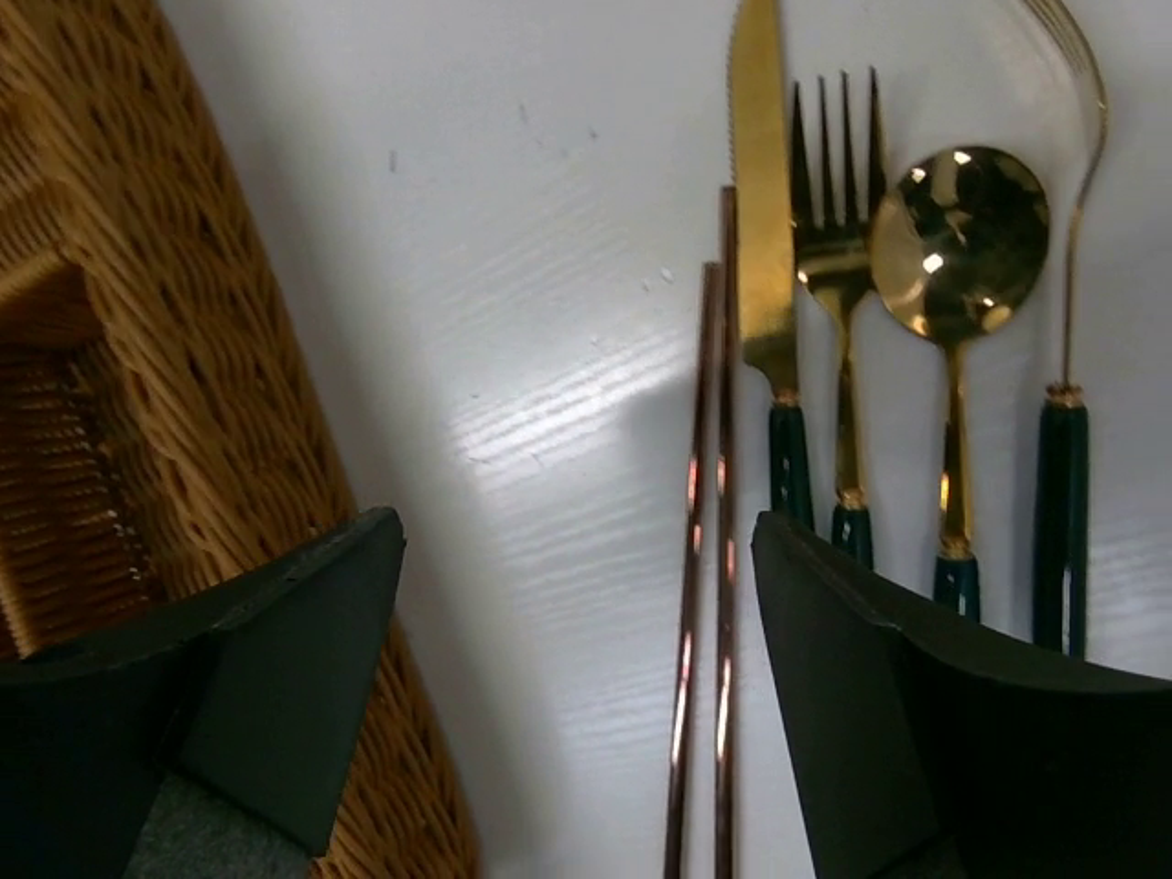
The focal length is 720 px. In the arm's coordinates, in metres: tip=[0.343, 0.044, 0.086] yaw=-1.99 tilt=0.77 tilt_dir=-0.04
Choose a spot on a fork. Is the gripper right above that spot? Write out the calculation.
Fork: pixel (832, 257)
Going straight down, the gripper lands at: (664, 462)
Offset right in the picture ≈ 0.045 m
Offset up in the picture ≈ 0.058 m
Picture right, in the arm's axes = (cos(yaw), sin(yaw)) = (cos(-1.99), sin(-1.99)) = (-0.407, -0.913)
Picture up, in the arm's axes = (-sin(yaw), cos(yaw)) = (0.913, -0.407)
Move = offset right × picture right + offset up × picture up = 0.045 × (-0.407, -0.913) + 0.058 × (0.913, -0.407) = (0.035, -0.065) m
New position = tip + move = (0.343, 0.044) + (0.035, -0.065) = (0.378, -0.021) m
Length of the move = √(0.035² + (-0.065)²) = 0.074 m
Lined up (within 0.02 m)? 0.074 ≥ 0.02, so no
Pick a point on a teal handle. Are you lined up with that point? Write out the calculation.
Teal handle: pixel (1064, 444)
Going straight down, the gripper lands at: (664, 462)
Offset right in the picture ≈ 0.101 m
Offset up in the picture ≈ 0.013 m
Picture right, in the arm's axes = (cos(yaw), sin(yaw)) = (cos(-1.99), sin(-1.99)) = (-0.407, -0.913)
Picture up, in the arm's axes = (-sin(yaw), cos(yaw)) = (0.913, -0.407)
Move = offset right × picture right + offset up × picture up = 0.101 × (-0.407, -0.913) + 0.013 × (0.913, -0.407) = (-0.029, -0.098) m
New position = tip + move = (0.343, 0.044) + (-0.029, -0.098) = (0.314, -0.054) m
Length of the move = √((-0.029)² + (-0.098)²) = 0.102 m
Lined up (within 0.02 m)? 0.102 ≥ 0.02, so no
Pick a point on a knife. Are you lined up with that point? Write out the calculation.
Knife: pixel (755, 59)
Going straight down, the gripper lands at: (664, 462)
Offset right in the picture ≈ 0.023 m
Offset up in the picture ≈ 0.110 m
Picture right, in the arm's axes = (cos(yaw), sin(yaw)) = (cos(-1.99), sin(-1.99)) = (-0.407, -0.913)
Picture up, in the arm's axes = (-sin(yaw), cos(yaw)) = (0.913, -0.407)
Move = offset right × picture right + offset up × picture up = 0.023 × (-0.407, -0.913) + 0.110 × (0.913, -0.407) = (0.091, -0.066) m
New position = tip + move = (0.343, 0.044) + (0.091, -0.066) = (0.434, -0.022) m
Length of the move = √(0.091² + (-0.066)²) = 0.112 m
Lined up (within 0.02 m)? 0.112 ≥ 0.02, so no
